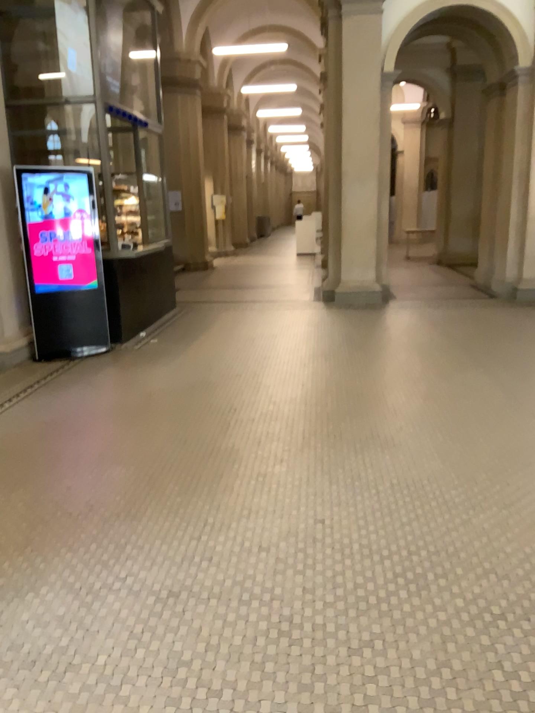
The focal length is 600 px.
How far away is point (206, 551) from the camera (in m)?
2.54

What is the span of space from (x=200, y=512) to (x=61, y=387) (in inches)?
102

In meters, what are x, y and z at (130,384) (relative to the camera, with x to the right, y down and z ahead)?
(-1.14, 0.25, 4.95)

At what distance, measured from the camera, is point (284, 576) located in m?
2.35

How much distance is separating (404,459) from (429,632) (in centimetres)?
143

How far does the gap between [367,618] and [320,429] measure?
1.84m

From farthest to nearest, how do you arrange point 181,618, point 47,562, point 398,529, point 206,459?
point 206,459, point 398,529, point 47,562, point 181,618

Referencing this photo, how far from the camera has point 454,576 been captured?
2324 millimetres

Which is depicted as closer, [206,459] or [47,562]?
[47,562]

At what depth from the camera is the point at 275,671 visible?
1877 mm

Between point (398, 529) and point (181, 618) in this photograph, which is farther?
point (398, 529)

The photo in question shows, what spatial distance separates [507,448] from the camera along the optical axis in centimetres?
351

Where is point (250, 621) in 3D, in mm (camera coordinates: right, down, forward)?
(-63, 937, 2105)

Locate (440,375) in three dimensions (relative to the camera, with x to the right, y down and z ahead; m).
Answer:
(1.40, 0.18, 4.88)

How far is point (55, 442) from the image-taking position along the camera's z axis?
3756 millimetres

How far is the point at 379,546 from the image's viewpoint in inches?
100

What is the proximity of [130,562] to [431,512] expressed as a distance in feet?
4.53

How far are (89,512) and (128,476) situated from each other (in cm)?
40

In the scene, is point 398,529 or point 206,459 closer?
point 398,529

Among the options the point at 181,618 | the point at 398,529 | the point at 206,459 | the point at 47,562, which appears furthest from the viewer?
the point at 206,459

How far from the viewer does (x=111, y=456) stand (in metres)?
3.52

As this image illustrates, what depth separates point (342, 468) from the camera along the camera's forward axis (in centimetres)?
331

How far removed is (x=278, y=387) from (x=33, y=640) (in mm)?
2924
